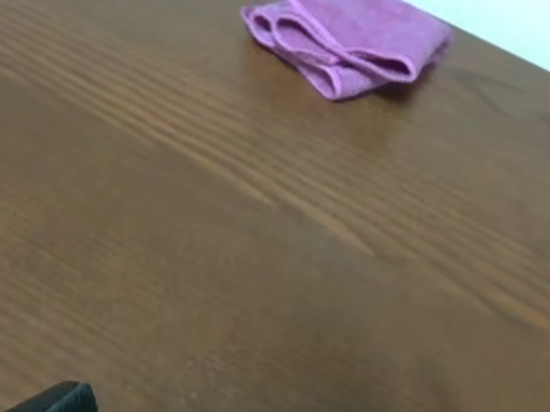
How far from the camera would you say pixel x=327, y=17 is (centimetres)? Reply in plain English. The distance from the camera to pixel x=327, y=17 is 43.0 cm.
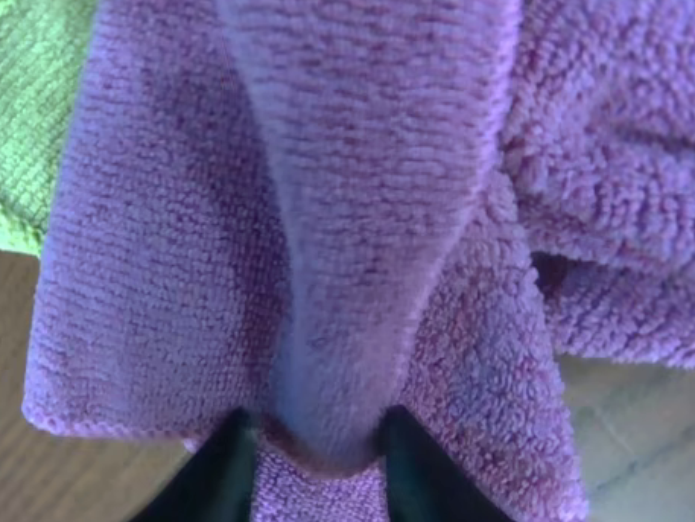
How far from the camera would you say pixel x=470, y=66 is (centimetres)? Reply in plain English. The distance from the camera to pixel x=470, y=66 is 6.6 cm.
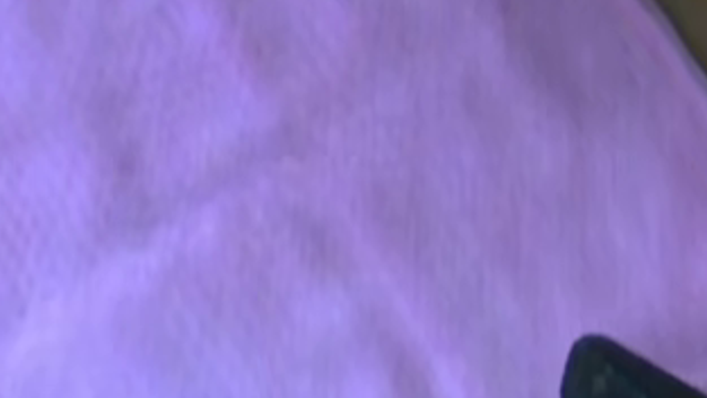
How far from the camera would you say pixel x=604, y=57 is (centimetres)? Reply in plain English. The distance from the camera to pixel x=604, y=57 is 27.3 cm.
